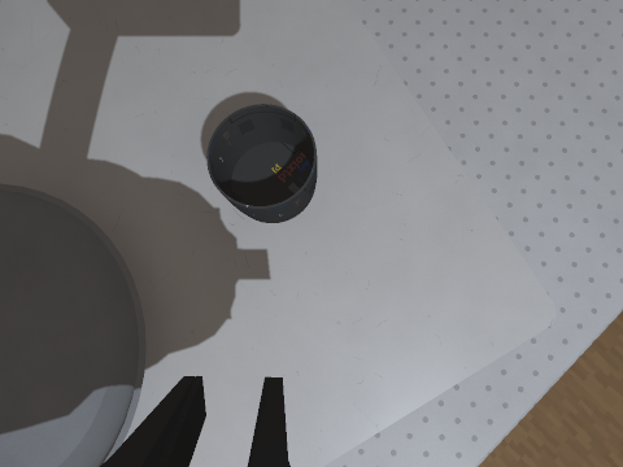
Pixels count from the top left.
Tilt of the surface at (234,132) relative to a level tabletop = 88°
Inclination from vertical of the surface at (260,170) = 90°
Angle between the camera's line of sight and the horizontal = 79°
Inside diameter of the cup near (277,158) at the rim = 4.7 centimeters
